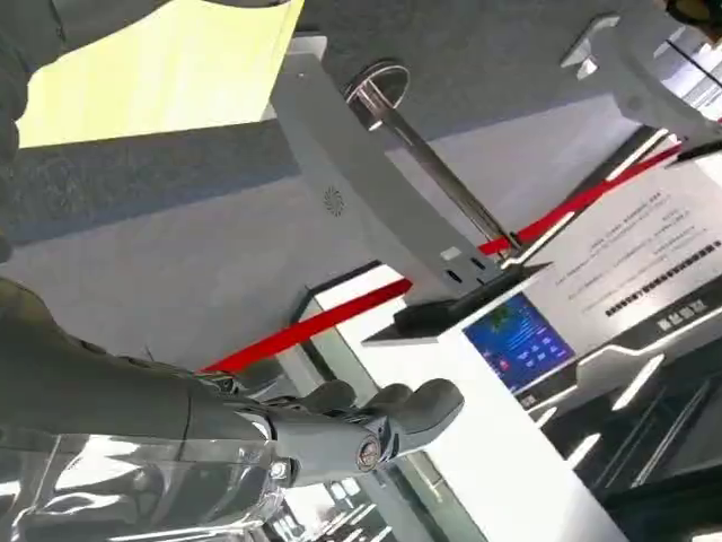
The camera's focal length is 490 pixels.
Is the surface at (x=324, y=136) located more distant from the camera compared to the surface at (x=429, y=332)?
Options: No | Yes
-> Yes
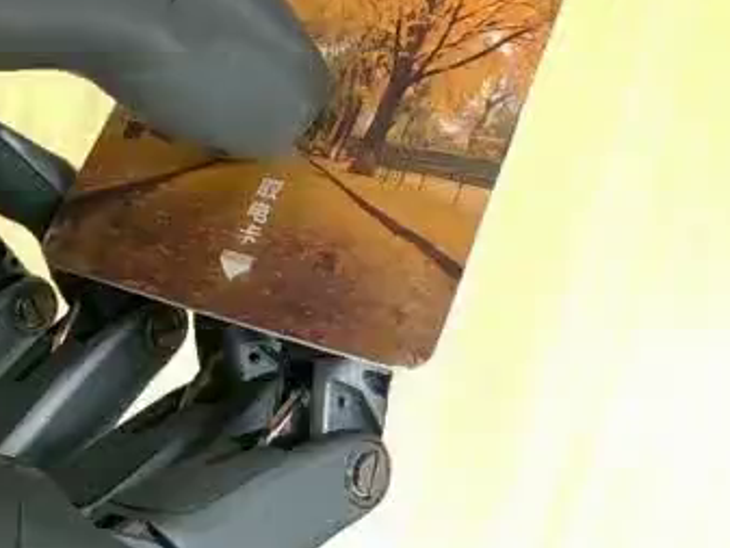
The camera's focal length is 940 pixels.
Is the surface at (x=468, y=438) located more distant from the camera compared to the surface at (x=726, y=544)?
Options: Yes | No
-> No
